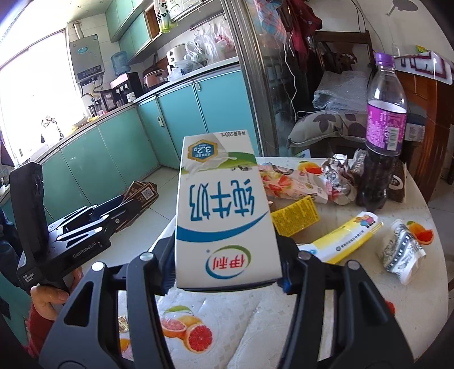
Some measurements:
Someone directly in front of the camera, looking back at it, wants to face the foil wrapper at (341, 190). Should they turn right or left?
left
If this photo were cropped to just its right half, would most of the foil wrapper survive the crop?
yes
